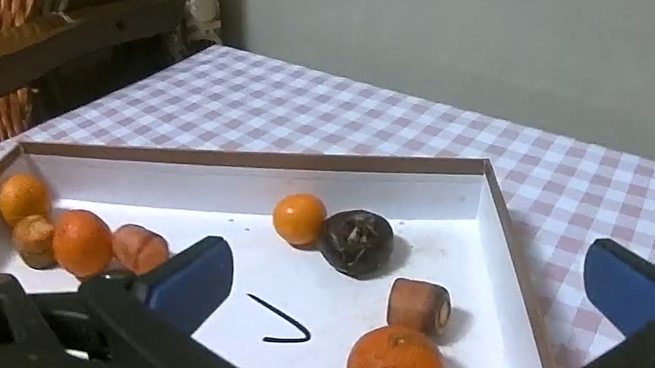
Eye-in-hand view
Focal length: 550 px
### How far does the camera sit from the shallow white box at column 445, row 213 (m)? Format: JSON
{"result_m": 0.340}

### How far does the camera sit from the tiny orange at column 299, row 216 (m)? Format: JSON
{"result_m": 0.305}

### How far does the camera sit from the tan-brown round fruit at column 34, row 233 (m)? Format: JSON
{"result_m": 0.263}

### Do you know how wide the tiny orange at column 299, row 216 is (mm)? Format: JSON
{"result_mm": 30}

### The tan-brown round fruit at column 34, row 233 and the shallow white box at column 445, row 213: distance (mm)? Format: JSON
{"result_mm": 257}

